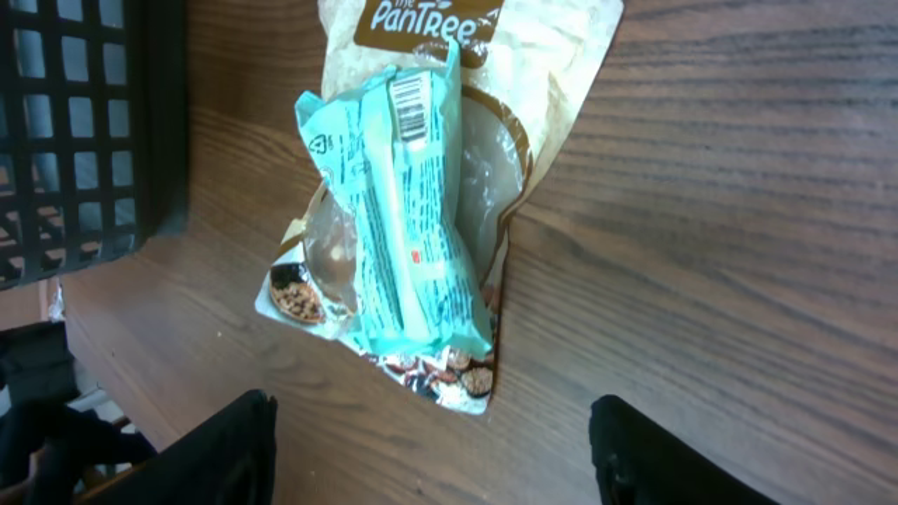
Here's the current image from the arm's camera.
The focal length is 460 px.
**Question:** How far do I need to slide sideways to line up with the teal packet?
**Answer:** Left by 2.5cm.

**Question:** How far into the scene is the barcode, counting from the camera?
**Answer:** 17.9cm.

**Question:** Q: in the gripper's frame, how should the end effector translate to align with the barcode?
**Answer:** Left by 1.4cm; up by 5.4cm.

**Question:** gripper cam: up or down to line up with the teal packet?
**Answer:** Up.

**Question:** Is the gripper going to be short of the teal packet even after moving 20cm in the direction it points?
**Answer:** Nope.

